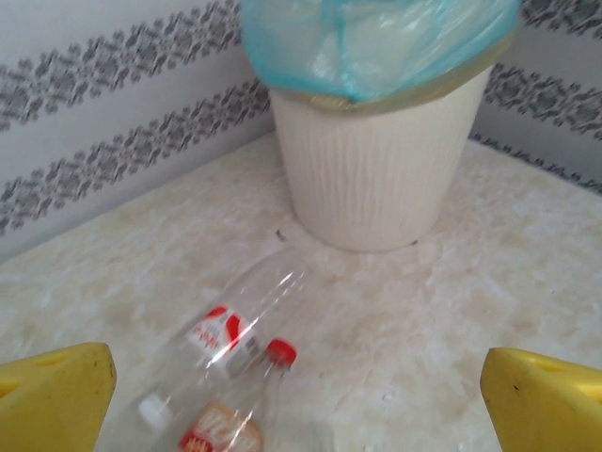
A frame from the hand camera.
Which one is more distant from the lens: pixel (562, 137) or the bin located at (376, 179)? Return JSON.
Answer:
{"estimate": "pixel (562, 137)"}
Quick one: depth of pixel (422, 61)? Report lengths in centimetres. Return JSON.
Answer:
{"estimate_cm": 29.1}
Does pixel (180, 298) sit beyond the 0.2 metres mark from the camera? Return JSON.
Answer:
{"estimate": true}
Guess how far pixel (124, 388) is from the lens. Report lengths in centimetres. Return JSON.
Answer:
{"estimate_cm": 39.0}
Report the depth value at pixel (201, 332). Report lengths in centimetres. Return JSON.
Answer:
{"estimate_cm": 35.8}
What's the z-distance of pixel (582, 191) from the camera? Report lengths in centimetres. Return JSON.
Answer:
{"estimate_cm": 53.4}
